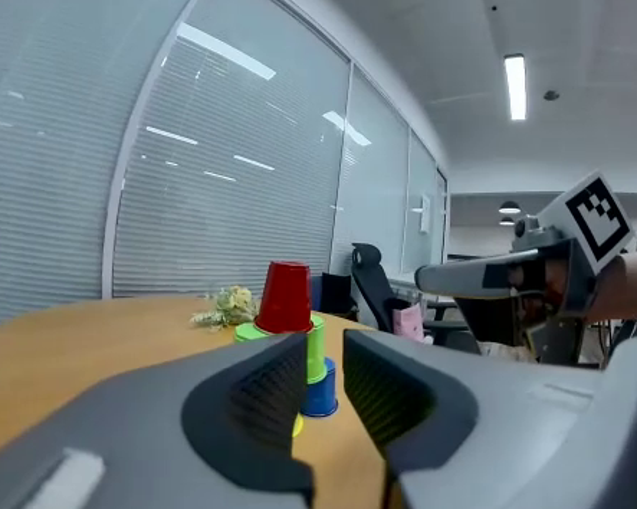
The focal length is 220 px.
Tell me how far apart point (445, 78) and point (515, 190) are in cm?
224.2

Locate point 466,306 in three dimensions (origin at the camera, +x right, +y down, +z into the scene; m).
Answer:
(0.150, 0.057, 0.194)

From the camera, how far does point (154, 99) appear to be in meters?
0.566

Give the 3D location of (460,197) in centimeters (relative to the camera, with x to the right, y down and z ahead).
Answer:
(287.8, -109.8, 377.1)

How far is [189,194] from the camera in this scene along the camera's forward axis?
740 millimetres

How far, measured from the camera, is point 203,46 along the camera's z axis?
2.014ft

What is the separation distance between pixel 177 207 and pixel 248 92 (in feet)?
1.997

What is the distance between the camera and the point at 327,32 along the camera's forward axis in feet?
3.390

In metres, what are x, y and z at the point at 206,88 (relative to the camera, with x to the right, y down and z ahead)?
(-0.472, -0.665, 0.684)

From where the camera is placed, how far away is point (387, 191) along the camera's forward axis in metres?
1.769

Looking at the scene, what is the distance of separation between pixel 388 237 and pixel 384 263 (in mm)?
236

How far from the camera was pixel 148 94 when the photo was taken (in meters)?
0.537

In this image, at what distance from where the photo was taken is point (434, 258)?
3.081 meters

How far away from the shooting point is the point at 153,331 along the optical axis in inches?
17.72

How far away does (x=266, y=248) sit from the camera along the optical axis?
1014mm

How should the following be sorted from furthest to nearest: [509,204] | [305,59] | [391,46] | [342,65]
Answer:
[509,204]
[391,46]
[342,65]
[305,59]

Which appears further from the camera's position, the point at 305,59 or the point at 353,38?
the point at 353,38

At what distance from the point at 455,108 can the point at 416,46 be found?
1308mm

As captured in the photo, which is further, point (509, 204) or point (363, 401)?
point (509, 204)

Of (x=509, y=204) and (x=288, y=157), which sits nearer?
(x=288, y=157)

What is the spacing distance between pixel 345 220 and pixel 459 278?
4.175 feet

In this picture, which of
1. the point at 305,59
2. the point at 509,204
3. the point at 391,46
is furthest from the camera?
the point at 509,204

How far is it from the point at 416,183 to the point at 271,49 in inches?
79.59
